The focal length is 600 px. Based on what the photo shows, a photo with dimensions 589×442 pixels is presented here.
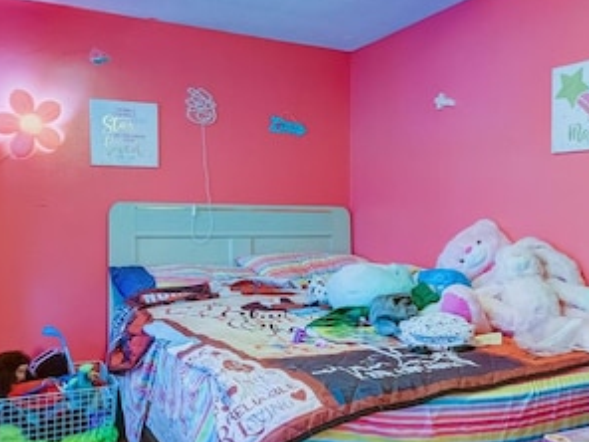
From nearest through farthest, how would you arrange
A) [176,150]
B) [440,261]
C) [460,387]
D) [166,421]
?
[460,387] → [166,421] → [440,261] → [176,150]

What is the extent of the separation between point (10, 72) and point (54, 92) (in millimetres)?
246

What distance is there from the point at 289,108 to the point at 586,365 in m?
2.67

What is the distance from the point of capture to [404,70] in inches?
152

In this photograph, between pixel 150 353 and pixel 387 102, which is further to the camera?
pixel 387 102

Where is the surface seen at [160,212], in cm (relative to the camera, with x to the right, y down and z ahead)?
(-83, -6, 372)

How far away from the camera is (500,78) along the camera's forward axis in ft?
10.2

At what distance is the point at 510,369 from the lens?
2.02m

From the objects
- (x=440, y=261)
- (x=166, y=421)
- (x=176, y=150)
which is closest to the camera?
(x=166, y=421)

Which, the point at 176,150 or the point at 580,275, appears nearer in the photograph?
the point at 580,275

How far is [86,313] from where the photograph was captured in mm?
3608

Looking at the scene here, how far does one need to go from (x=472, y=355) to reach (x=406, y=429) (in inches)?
22.0

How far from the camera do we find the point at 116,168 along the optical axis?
3663 millimetres

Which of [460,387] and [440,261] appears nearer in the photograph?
[460,387]

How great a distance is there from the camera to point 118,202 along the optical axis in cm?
366

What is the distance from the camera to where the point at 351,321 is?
274cm

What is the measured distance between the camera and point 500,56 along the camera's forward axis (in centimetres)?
312

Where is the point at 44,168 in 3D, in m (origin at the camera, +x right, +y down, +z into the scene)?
(-1.44, -0.30, 3.46)

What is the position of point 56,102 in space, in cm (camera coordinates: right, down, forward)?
(-138, -69, 348)

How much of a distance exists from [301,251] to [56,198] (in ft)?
5.26

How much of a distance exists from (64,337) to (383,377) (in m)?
2.32

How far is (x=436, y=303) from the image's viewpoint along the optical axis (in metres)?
2.67

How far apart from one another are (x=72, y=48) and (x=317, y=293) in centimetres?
202
